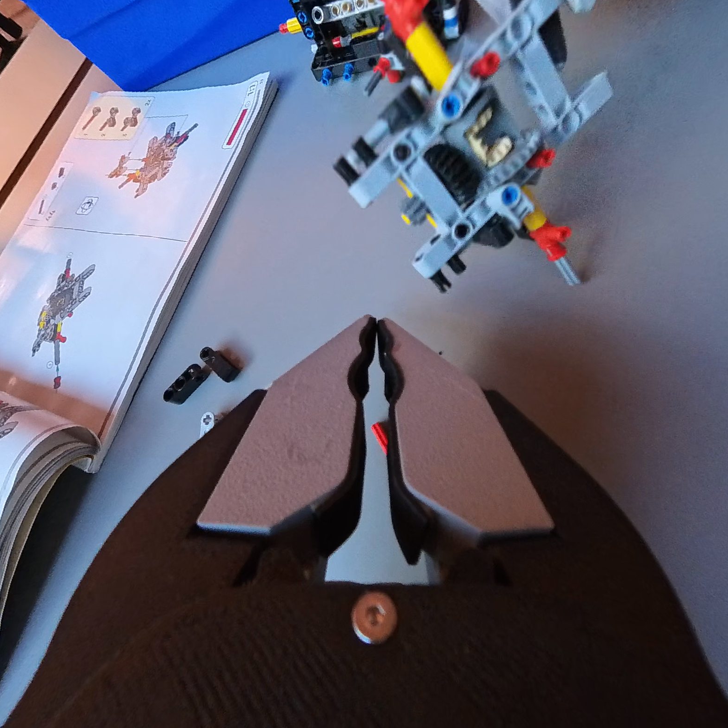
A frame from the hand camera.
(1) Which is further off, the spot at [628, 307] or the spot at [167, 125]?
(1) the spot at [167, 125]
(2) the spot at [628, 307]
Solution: (1) the spot at [167, 125]
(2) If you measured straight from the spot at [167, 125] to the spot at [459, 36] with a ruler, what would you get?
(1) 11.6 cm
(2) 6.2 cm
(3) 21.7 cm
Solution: (3) 21.7 cm
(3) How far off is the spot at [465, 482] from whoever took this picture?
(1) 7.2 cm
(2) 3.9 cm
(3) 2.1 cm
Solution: (1) 7.2 cm
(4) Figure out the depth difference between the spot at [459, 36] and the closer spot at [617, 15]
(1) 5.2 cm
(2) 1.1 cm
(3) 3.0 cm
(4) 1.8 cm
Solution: (3) 3.0 cm
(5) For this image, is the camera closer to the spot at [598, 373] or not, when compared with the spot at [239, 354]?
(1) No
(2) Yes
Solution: (2) Yes
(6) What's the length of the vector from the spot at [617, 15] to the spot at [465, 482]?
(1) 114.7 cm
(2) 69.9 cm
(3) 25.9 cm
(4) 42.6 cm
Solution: (3) 25.9 cm
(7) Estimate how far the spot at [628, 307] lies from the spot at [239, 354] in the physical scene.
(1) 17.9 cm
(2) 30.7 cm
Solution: (1) 17.9 cm
